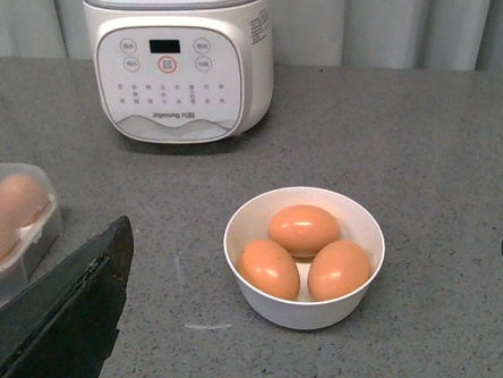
> Need the left-right offset of the egg at column 265, row 263 wrt the fingertips.
Left: 0.014 m.
> How far is it from the fingertips to the white bowl at column 303, row 313?
A. 0.449 m
B. 0.225 m
B.
> How much more forward travel do the fingers need to be level with the egg at column 265, row 263?
A. 0.247 m
B. 0.153 m
B.
